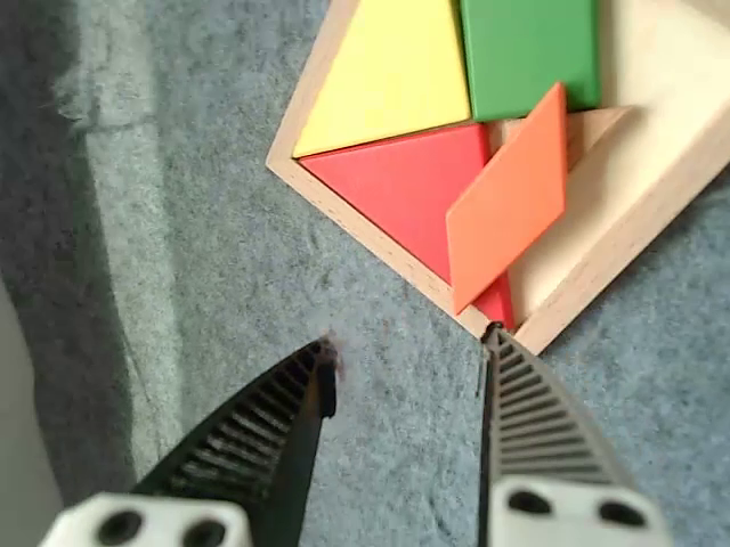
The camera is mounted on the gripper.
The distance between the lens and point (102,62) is 23.4 centimetres.
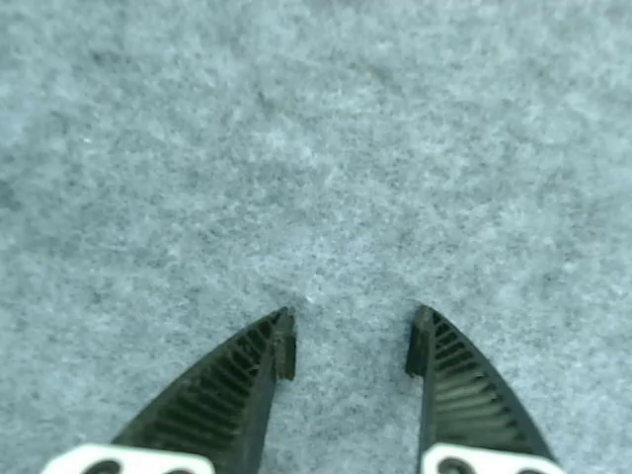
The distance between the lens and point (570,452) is 13.0 centimetres.
